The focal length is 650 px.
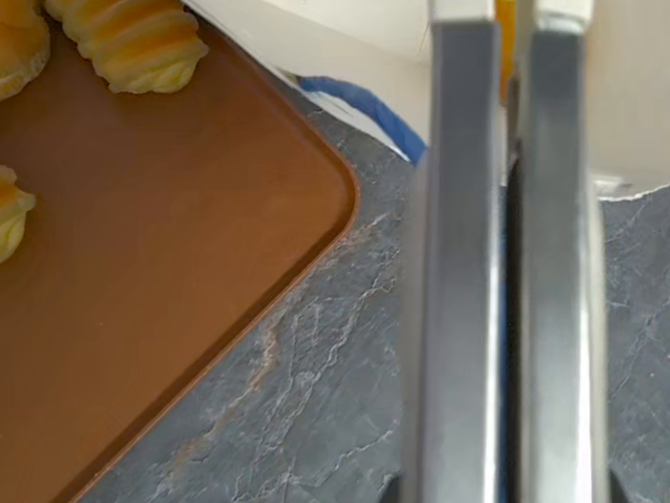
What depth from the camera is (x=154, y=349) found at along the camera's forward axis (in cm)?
39.5

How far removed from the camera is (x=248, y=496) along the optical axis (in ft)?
1.257

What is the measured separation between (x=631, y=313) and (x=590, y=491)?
1.317ft

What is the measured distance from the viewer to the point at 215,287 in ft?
1.329

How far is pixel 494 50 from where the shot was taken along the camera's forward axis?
0.065 meters

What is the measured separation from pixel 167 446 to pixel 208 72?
8.12 inches

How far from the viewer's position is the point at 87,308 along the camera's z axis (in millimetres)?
397

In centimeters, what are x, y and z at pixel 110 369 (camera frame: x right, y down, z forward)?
(-11.1, 5.4, 39.1)

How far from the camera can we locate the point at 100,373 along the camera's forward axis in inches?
15.37

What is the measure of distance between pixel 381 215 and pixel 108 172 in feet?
0.526

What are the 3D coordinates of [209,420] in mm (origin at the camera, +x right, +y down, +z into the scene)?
(-61, 81, 391)

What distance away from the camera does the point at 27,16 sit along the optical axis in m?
0.399

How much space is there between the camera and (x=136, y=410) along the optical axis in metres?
0.387

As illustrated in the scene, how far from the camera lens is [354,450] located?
0.391 meters

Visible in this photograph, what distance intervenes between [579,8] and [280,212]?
0.357 meters

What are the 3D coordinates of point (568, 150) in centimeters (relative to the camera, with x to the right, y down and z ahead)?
(2.5, -1.0, 6.5)

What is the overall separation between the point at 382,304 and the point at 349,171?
8.1 cm
